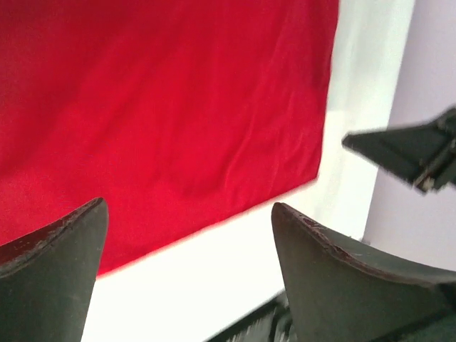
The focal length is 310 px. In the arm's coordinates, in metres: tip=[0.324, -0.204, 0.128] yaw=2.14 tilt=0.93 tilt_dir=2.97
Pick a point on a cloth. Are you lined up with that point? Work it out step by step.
Cloth: pixel (142, 103)
Going straight down, the gripper lands at: (88, 168)
Offset right in the image: about 0.049 m
Offset up in the image: about 0.047 m
Image right, in the arm's axes = (cos(yaw), sin(yaw)) = (cos(2.14), sin(2.14)) = (-0.539, 0.842)
Image up, in the arm's axes = (-sin(yaw), cos(yaw)) = (-0.842, -0.539)
Move = offset right * image right + offset up * image up = 0.049 * (-0.539, 0.842) + 0.047 * (-0.842, -0.539) = (-0.066, 0.016) m
Target = tip + move = (0.324, -0.204) + (-0.066, 0.016) = (0.258, -0.188) m
Distance to move = sqrt((-0.066)^2 + 0.016^2) = 0.068 m
Lined up (within 0.02 m)? 0.068 >= 0.02, so no
